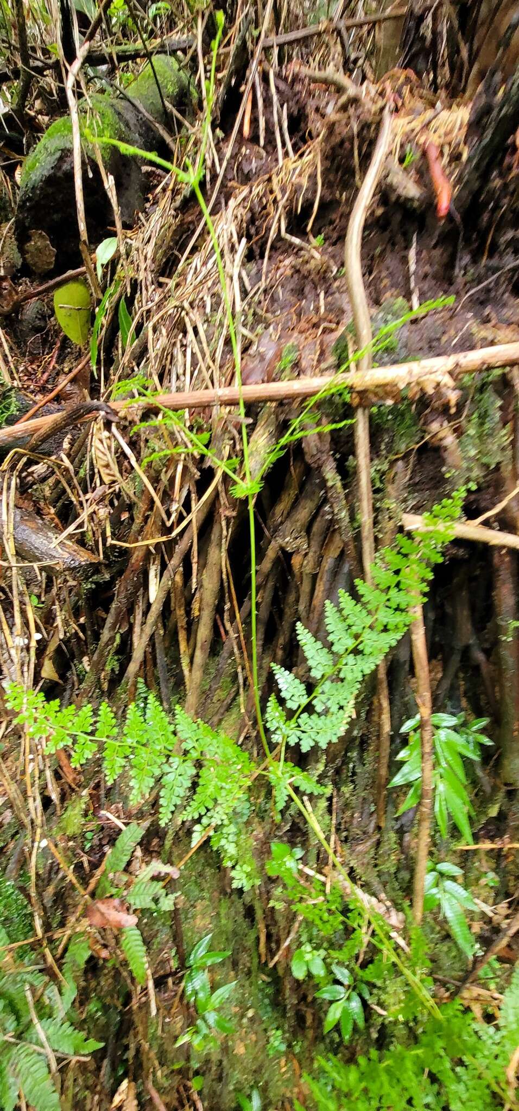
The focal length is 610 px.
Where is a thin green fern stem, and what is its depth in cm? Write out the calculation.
Position in the image: (247, 466)
Edges: (198, 186), (269, 754)
Size in pixels = √((269 - 198)² + (754 - 186)²) = 572 px
Actual size ≈ 41.3 cm
Distance from the camera = focal length · actual size / size in pixels = 610 · 41.3 / 572 = 44.0 cm
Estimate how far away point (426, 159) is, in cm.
55.0
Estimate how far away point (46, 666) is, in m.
0.616
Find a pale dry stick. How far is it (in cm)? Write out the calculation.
Position in the image: (361, 421)
Edges: (378, 821), (384, 110)
Size in pixels = √((384 - 378)² + (821 - 110)²) = 711 px
Actual size ≈ 57.3 cm
Distance from the camera = focal length · actual size / size in pixels = 610 · 57.3 / 711 = 49.2 cm
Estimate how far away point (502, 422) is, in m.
0.465
